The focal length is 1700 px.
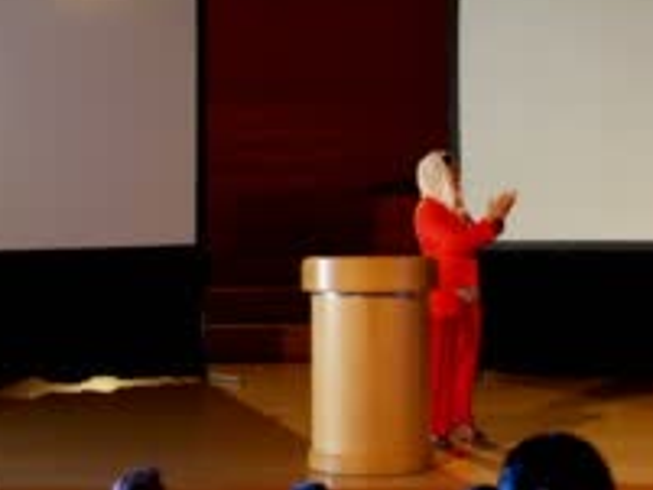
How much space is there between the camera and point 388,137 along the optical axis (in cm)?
1240

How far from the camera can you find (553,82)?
917 cm

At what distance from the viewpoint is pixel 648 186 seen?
8965mm

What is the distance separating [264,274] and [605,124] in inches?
118

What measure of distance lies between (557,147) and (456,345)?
7.87 ft

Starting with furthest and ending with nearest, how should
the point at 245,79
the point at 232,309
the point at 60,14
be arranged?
the point at 245,79 > the point at 232,309 > the point at 60,14

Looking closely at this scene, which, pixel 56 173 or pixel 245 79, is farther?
pixel 245 79

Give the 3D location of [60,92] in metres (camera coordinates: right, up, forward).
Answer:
(-1.38, 0.79, 8.82)

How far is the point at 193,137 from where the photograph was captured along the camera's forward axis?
926 centimetres

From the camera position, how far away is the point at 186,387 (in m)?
9.21

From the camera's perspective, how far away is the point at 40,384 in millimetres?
9487

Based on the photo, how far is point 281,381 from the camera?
943 centimetres

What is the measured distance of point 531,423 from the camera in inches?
311

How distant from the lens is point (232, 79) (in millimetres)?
12618

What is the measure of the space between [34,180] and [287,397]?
172cm

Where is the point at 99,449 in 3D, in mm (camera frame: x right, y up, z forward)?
(-926, -832, 6989)

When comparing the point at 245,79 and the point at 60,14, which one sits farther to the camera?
the point at 245,79

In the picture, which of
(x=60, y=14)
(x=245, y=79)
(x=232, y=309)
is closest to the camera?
(x=60, y=14)

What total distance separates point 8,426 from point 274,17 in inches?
217

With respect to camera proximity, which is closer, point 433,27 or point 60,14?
point 60,14

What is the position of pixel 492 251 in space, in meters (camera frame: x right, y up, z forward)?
(0.94, -0.04, 9.63)

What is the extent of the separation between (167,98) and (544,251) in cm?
222

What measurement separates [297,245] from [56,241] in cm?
316
